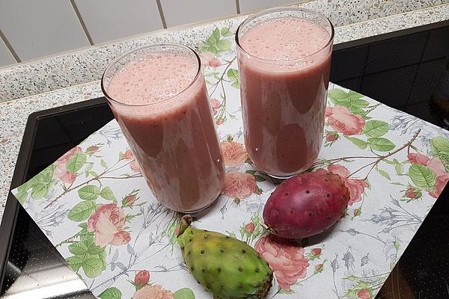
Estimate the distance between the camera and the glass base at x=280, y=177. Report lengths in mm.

~516 mm

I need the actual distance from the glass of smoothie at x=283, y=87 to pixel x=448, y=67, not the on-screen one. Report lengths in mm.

~234 mm

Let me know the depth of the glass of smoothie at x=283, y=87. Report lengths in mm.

~436 mm

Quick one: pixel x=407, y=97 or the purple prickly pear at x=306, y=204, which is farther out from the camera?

Pixel x=407, y=97

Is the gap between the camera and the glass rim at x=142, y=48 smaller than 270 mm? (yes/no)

No

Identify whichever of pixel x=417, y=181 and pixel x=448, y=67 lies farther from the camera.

Pixel x=448, y=67

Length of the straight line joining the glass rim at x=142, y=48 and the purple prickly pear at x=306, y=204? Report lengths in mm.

~165 mm

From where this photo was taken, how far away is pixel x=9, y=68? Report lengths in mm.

~634 mm

